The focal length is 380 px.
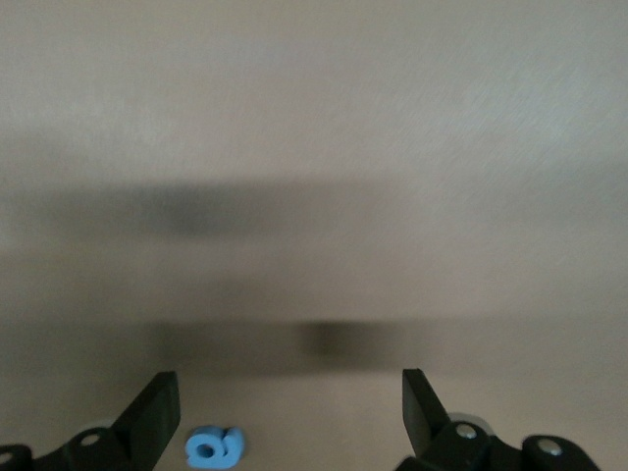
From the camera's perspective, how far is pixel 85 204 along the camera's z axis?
21.3 cm

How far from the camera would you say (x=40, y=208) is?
0.216 metres

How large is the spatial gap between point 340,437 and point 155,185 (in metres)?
0.179

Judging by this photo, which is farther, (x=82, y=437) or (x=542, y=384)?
(x=542, y=384)

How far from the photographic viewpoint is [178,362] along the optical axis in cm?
22.4

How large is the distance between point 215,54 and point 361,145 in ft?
0.287

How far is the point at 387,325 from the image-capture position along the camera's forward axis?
207 mm

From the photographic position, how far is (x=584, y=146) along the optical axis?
182 mm

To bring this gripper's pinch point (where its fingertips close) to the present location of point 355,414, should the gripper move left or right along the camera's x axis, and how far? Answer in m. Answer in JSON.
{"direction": "right", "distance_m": 0.034}

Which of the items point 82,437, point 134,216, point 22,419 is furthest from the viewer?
point 22,419

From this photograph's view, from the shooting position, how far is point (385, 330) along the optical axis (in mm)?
208

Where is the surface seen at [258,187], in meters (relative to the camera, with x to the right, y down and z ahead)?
(-0.031, -0.026, 0.201)

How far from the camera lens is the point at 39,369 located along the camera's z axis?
0.774 feet

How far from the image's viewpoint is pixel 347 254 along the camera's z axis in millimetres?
203

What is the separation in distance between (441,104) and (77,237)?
21.2cm

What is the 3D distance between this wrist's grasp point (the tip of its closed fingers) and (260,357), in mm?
59

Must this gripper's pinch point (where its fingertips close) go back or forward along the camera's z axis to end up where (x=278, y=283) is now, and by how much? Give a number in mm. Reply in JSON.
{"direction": "forward", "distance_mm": 46}

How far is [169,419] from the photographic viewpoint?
138 mm

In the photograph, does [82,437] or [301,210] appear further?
[301,210]

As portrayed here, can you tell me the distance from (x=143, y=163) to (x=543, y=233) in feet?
0.697

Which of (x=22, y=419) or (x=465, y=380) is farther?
(x=22, y=419)

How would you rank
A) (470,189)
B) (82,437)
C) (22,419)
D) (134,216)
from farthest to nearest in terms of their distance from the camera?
(22,419) → (134,216) → (470,189) → (82,437)

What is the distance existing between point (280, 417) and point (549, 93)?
22.5 centimetres

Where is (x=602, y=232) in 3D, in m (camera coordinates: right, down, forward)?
(0.143, -0.003, 0.188)

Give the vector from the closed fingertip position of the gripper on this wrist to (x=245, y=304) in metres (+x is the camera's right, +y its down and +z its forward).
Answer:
(-0.029, -0.022, 0.050)

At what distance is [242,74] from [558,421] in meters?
0.252

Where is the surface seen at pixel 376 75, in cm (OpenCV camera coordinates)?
(2.9, -8.0, 18.6)
